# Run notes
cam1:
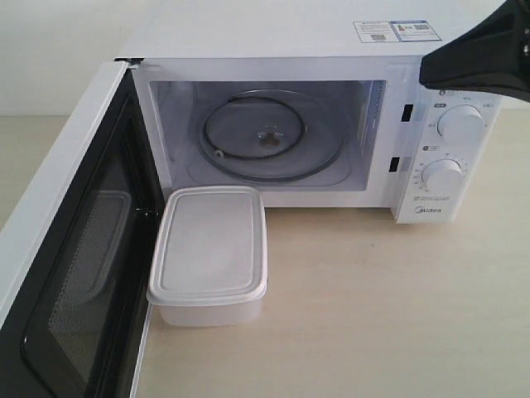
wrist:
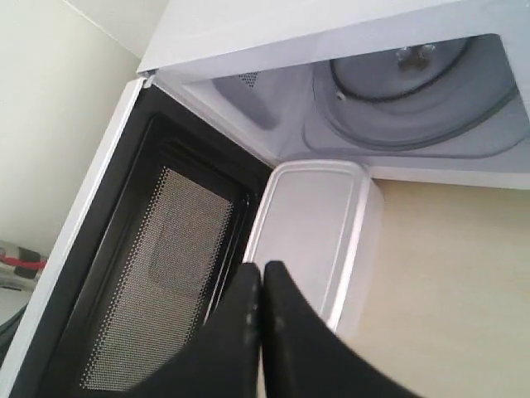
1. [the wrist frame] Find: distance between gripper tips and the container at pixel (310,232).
32.6 cm.
